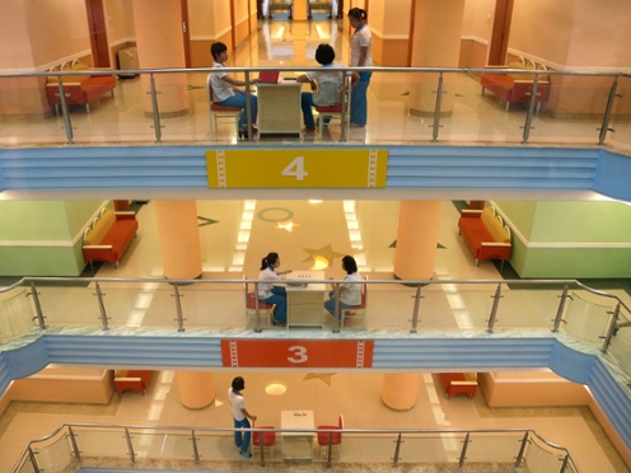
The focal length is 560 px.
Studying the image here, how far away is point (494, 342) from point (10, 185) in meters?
7.05

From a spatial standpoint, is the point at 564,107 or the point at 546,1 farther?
the point at 546,1

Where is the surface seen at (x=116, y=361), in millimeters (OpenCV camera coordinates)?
(-2952, 1858, 8238)

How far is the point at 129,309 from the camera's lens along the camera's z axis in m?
8.17

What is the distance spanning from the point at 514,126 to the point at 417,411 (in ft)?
20.4

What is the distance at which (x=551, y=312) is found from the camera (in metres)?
8.27

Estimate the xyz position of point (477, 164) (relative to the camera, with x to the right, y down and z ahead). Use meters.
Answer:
(2.09, -0.93, 7.41)

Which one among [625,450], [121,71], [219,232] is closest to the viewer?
[121,71]

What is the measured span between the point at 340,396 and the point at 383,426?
1.18 m

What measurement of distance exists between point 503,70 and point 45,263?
9.19 metres

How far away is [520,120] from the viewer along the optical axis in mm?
7470

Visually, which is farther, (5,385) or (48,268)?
(48,268)

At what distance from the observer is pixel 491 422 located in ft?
36.7

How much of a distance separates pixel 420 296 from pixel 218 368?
10.2 ft

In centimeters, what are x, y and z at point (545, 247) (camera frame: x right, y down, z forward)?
(442, 21, 1113)

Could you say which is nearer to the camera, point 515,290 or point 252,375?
point 515,290

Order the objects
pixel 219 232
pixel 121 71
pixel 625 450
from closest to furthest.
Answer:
pixel 121 71
pixel 625 450
pixel 219 232

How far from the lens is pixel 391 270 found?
11.6 meters

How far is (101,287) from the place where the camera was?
8004 millimetres

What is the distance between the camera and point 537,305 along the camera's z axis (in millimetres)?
8327

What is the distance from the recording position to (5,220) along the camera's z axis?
10.9 metres

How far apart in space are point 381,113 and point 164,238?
470cm

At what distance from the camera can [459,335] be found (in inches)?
321
